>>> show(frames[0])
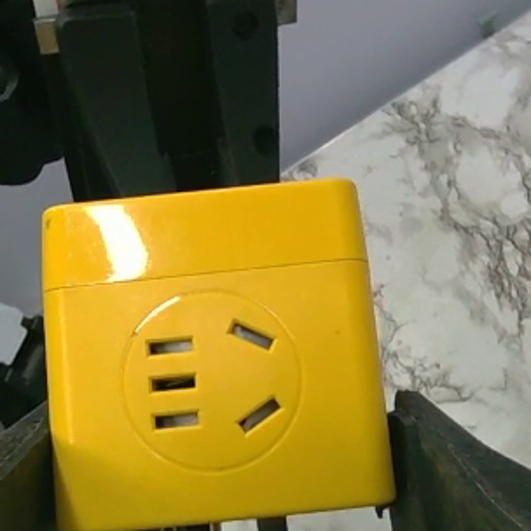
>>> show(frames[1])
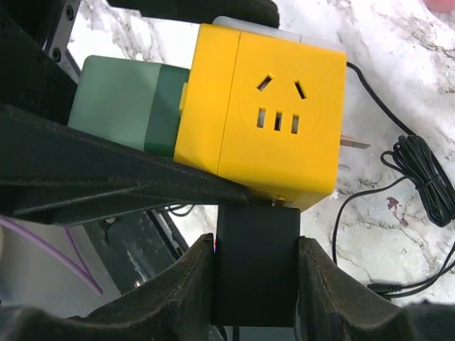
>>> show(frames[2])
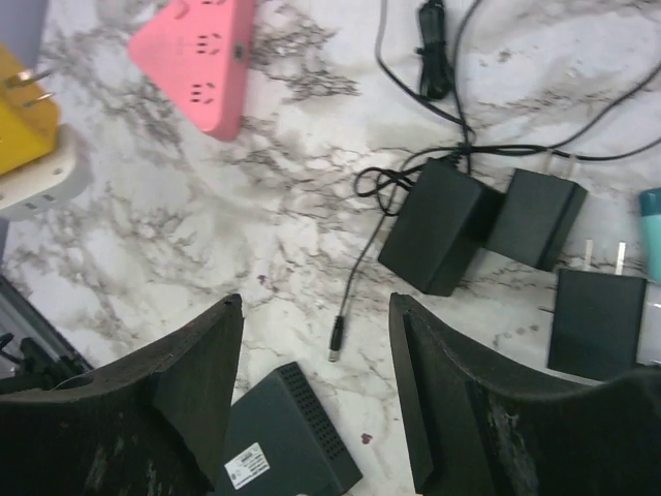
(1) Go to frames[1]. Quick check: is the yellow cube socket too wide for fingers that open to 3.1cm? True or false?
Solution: True.
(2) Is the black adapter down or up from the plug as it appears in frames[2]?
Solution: Up.
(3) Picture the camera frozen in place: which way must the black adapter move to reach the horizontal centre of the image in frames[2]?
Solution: Left.
